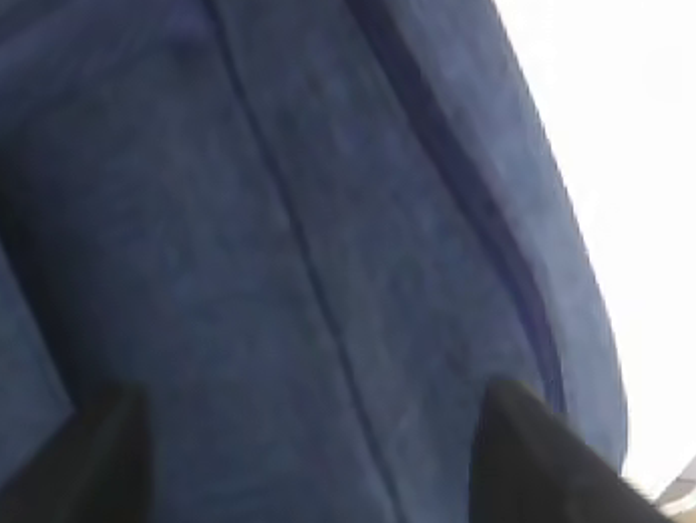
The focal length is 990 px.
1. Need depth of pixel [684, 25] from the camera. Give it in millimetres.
584
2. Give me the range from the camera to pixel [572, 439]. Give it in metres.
0.104
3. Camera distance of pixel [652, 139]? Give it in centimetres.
55.3
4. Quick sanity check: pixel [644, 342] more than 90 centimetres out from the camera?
No.
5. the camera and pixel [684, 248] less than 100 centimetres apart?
Yes.
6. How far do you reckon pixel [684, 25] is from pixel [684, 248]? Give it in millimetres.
133
